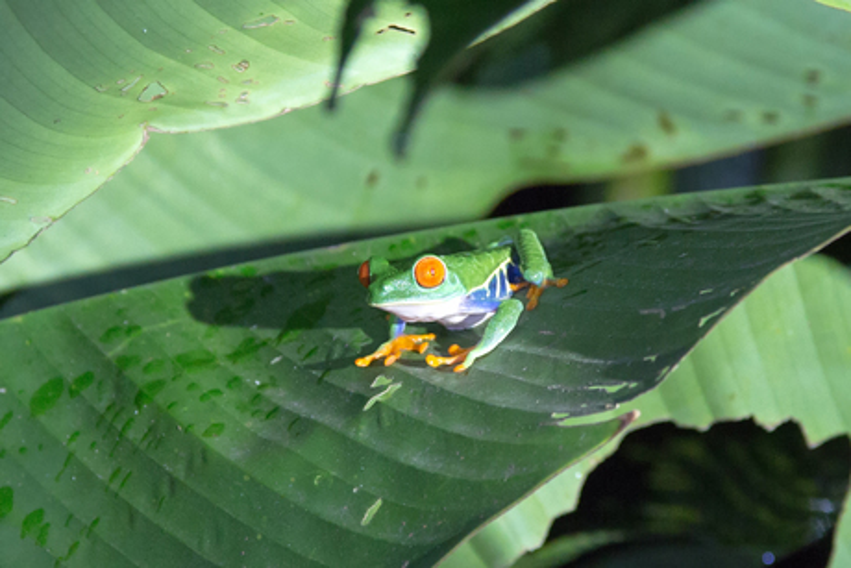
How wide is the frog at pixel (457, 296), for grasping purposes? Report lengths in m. 0.025 m
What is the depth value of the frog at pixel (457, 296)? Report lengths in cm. 20.4 cm
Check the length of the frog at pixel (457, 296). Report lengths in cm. 5.0 cm
